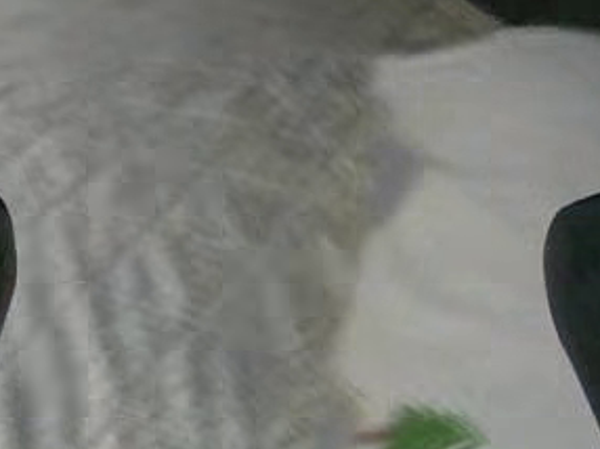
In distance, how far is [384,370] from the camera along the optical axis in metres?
0.45

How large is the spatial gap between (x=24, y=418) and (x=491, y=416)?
1.044 ft

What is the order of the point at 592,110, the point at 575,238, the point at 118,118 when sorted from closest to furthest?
the point at 575,238 < the point at 592,110 < the point at 118,118

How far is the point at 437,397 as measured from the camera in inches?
16.52

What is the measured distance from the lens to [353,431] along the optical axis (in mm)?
426

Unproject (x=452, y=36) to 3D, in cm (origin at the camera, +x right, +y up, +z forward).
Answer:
(17.8, 22.2, 102.1)

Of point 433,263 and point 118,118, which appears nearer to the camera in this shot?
point 433,263

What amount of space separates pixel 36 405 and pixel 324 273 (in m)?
0.24

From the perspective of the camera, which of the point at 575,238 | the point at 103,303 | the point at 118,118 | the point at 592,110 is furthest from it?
the point at 118,118

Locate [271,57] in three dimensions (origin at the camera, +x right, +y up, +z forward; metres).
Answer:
(-0.033, 0.191, 0.976)

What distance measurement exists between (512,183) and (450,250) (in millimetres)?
63

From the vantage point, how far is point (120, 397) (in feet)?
1.92

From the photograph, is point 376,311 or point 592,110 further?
point 592,110

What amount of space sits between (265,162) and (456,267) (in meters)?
0.36

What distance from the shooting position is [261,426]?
1.862 ft

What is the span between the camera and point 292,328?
2.098ft

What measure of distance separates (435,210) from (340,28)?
560mm

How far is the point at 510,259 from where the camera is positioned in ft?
1.55

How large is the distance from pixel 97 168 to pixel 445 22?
48.8 cm

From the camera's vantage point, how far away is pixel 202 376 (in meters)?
0.60

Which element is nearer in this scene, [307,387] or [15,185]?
[307,387]

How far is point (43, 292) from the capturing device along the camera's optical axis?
0.67 meters

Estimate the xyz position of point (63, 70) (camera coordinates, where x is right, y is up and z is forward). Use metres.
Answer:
(-0.267, 0.175, 0.951)
